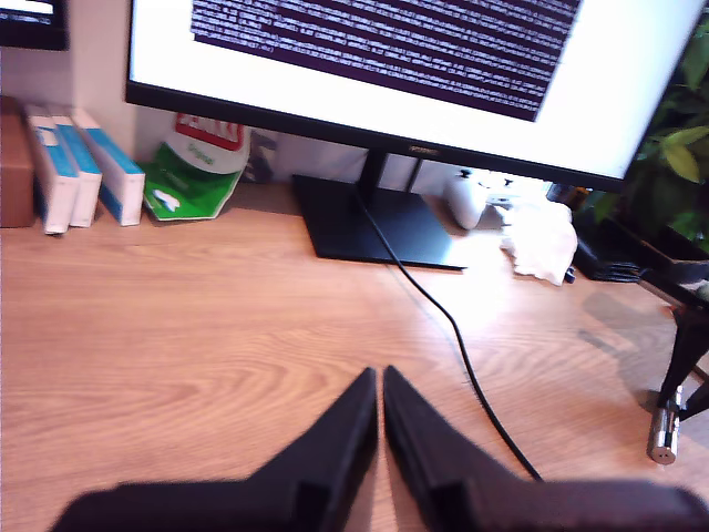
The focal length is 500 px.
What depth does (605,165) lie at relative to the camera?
59.5 cm

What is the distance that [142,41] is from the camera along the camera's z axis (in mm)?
397

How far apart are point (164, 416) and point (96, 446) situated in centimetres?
3.9

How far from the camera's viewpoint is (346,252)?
52.5 cm

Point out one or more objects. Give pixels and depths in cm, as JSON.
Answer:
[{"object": "pointer", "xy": [664, 427], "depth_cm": 42.1}]

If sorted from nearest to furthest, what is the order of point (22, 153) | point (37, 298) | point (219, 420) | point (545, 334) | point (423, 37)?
point (219, 420) → point (37, 298) → point (22, 153) → point (423, 37) → point (545, 334)

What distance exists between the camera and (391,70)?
0.47 m

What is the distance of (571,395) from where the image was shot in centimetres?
44.6

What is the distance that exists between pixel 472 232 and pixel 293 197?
0.25 metres

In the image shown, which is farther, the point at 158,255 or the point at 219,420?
the point at 158,255

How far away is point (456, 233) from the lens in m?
0.67

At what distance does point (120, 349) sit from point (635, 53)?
0.57m

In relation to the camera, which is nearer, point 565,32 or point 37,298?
point 37,298

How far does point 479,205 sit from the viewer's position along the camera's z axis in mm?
667

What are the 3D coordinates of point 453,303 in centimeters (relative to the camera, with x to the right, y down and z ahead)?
(8.9, 2.8, 51.7)

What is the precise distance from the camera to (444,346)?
1.480 ft

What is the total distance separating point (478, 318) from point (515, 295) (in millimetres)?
88

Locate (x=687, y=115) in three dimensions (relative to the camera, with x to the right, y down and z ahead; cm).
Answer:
(43.4, -21.8, 68.3)
